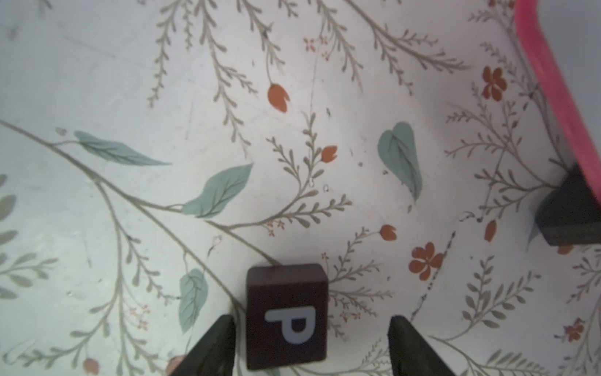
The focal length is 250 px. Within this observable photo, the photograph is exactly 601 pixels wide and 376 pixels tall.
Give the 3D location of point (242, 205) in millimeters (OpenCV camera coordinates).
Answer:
(-22, 6, 96)

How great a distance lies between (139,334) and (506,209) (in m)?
0.167

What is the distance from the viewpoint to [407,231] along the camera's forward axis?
0.353 feet

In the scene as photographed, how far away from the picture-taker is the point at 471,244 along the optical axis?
11.4 cm

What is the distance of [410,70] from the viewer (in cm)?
10.1

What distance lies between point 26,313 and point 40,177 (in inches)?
1.73

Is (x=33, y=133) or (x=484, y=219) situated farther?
(x=484, y=219)

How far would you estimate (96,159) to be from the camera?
0.087 m

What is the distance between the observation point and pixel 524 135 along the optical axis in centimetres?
11.3

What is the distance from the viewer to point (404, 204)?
0.348 feet

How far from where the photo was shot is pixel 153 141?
0.293ft

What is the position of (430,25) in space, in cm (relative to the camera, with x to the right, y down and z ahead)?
(5.4, -6.3, 10.1)

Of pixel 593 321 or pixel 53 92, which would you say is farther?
pixel 593 321

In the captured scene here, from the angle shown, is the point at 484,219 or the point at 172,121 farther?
the point at 484,219

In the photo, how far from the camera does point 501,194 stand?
114 millimetres

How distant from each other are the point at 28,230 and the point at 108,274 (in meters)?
0.027

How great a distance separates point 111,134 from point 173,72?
0.029 metres

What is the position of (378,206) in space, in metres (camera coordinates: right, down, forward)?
(0.034, 0.007, 0.104)

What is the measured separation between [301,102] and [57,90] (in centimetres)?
8.0

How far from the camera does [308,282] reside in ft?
0.290

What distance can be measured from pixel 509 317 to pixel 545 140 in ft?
0.281
